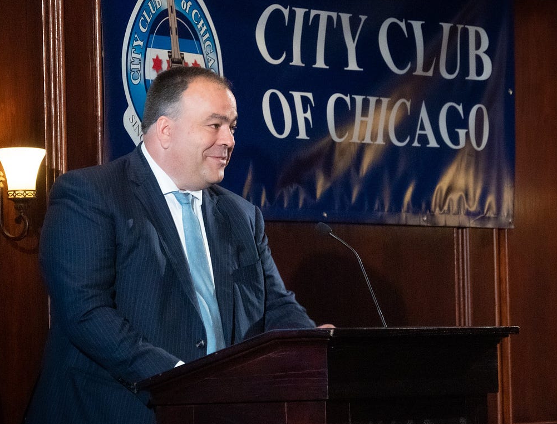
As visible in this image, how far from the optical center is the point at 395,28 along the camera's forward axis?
827 cm

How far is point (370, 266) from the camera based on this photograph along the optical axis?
830 centimetres

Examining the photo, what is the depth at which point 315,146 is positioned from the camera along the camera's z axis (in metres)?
7.84

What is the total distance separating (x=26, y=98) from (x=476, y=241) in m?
2.99

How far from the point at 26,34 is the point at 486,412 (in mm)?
3631

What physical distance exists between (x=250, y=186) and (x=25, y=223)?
1248mm

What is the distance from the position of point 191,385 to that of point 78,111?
138 inches

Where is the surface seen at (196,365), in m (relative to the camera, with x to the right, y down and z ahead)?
(-0.18, 0.33, 3.50)

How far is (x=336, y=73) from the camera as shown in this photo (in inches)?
315

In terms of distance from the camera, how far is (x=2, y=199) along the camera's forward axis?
6.61 meters

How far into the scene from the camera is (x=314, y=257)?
7.99m

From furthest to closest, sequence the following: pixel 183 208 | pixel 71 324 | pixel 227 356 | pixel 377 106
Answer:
1. pixel 377 106
2. pixel 183 208
3. pixel 71 324
4. pixel 227 356

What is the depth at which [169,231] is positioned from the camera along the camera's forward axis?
4.82 metres

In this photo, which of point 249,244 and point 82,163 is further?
point 82,163

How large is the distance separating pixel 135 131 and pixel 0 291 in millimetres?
927

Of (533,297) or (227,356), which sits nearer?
(227,356)

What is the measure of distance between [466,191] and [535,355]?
1164mm

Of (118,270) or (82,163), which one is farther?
(82,163)

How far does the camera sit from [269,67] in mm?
7656

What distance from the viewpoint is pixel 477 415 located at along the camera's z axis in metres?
3.76

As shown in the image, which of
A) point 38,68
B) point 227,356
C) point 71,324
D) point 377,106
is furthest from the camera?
point 377,106

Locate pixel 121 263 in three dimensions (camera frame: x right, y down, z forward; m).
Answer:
(-0.45, 0.15, 4.63)

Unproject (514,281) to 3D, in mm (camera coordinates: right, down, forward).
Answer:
(1321, 390, 8976)
